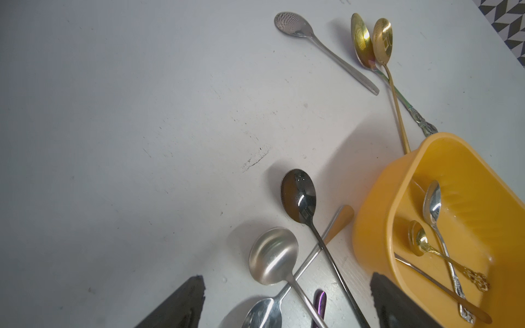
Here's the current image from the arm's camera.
1. The black spoon located at (299,196) sits on which side of the fingers, left or right? Answer in a sentence.
I'm going with right.
2. hmm, the shiny silver spoon located at (264,312)... left of my hand or right? Tell me briefly.
Left, no doubt.
3. How far apart are the fingertips and the matte silver spoon located at (272,255)? Tell me briefly.
About 7.3 centimeters straight-line.
4. Is the gripper going to be short of the shiny silver spoon located at (264,312) even after moving 2 centimeters in the direction it points?
Yes
5. Given the gripper's current pointing direction, how far ahead of the fingertips is the black spoon located at (299,196)? Tell me briefly.
About 9.2 centimeters along the axis.
6. From the end effector's own viewpoint, up or down to point at the shiny silver spoon located at (264,312)? Answer in a sentence.
Camera frame says down.
